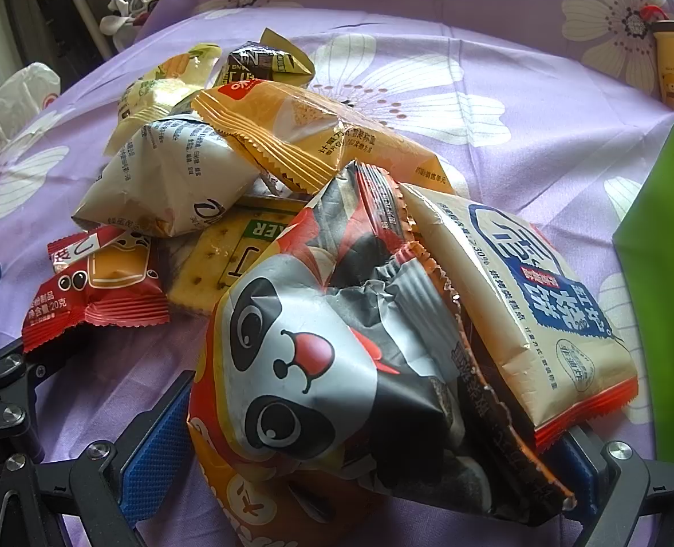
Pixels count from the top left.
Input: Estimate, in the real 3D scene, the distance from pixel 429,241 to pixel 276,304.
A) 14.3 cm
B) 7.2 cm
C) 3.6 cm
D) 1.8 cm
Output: C
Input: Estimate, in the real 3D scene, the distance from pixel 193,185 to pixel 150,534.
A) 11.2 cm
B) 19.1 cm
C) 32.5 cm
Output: A
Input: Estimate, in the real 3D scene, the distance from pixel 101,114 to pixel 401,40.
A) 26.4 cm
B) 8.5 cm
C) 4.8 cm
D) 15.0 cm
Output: A
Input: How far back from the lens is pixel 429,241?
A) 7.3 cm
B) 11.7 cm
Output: A
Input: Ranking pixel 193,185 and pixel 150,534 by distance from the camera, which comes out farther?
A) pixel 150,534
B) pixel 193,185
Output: B
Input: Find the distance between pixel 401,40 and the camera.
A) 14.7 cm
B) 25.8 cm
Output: B
